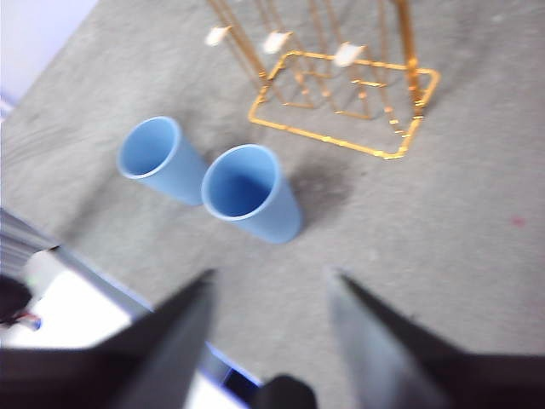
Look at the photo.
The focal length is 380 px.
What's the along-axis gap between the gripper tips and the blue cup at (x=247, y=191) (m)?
0.30

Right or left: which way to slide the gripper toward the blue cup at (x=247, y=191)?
left

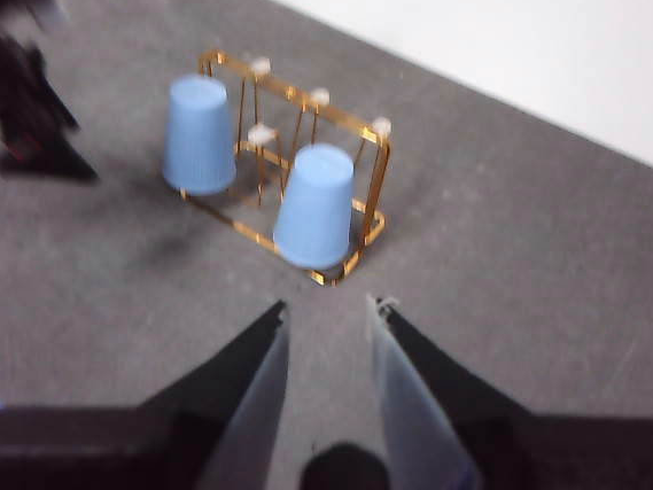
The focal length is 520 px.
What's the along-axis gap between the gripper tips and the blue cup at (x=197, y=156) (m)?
0.40

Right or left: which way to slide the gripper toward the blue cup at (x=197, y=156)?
left

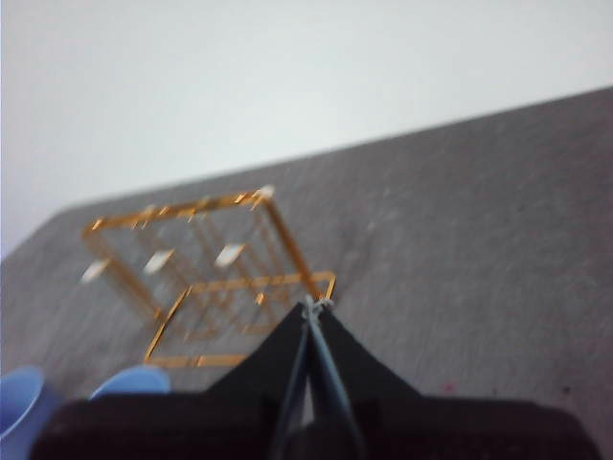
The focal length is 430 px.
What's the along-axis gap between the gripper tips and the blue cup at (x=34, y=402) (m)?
0.18

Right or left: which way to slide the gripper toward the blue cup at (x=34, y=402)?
left

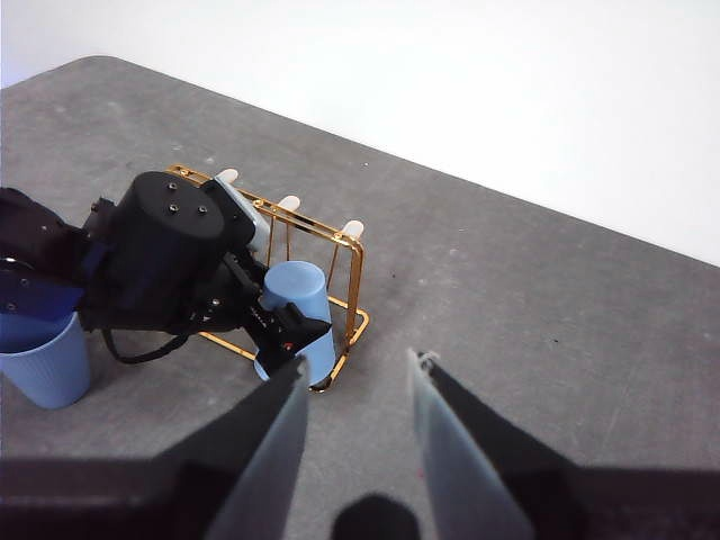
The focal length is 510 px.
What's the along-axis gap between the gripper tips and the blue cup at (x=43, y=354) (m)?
0.26

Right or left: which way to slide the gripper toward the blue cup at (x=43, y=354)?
left

